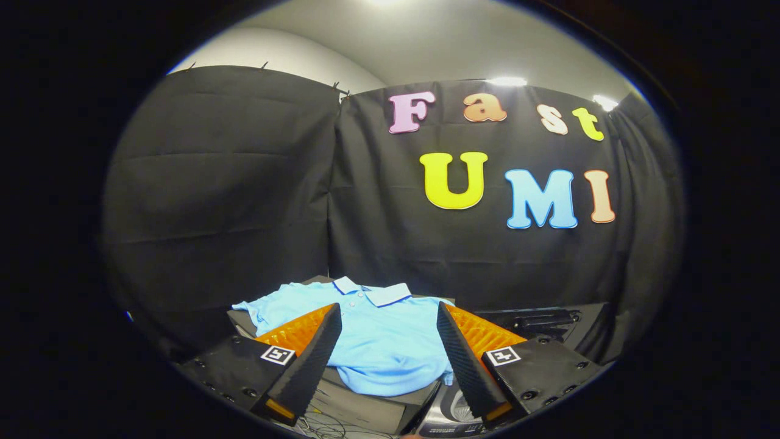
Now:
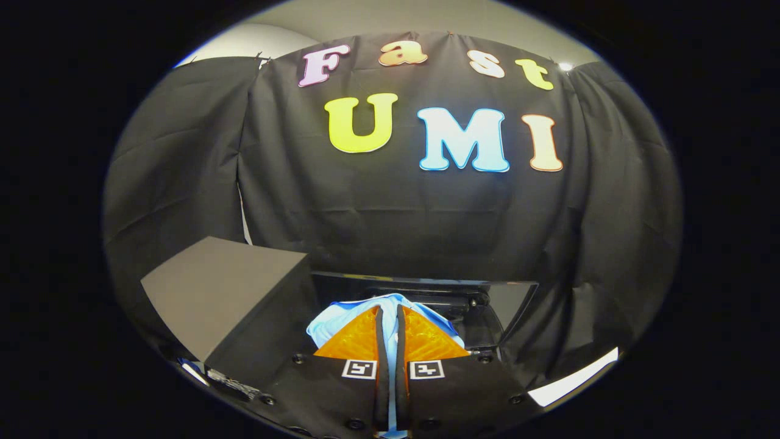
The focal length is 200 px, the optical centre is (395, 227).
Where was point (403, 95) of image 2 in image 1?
[490, 154]
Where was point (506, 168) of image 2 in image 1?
[574, 224]
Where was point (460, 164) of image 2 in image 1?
[540, 223]
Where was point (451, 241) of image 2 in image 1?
[528, 289]
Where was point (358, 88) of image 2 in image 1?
[449, 143]
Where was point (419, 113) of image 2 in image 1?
[506, 175]
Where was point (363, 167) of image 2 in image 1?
[456, 222]
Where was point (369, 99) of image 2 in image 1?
[462, 156]
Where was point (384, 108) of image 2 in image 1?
[476, 167]
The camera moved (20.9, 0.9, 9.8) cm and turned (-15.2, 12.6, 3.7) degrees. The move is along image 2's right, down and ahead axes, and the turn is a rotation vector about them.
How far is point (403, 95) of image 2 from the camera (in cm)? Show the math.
Match in image 1: (490, 154)
Lens distortion: too large to triangulate
Estimated depth ≈ 64.0 cm
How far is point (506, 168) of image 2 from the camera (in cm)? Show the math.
Match in image 1: (574, 224)
Lens distortion: too large to triangulate
Estimated depth ≈ 64.3 cm
